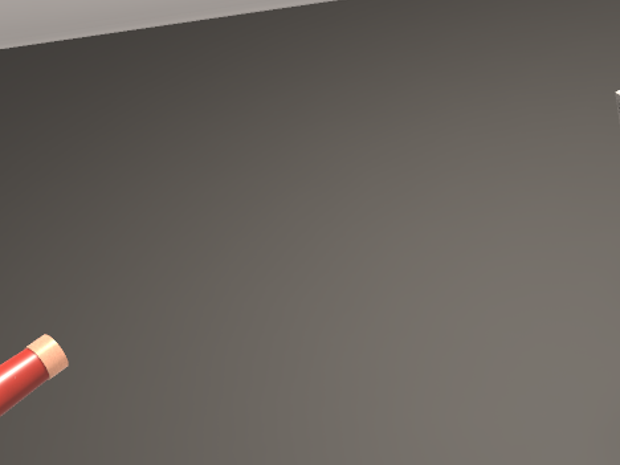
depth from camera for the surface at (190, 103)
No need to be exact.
1.5 m
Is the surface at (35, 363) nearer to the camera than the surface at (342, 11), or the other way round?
the surface at (35, 363)
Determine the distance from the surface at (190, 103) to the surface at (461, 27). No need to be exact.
0.4 m
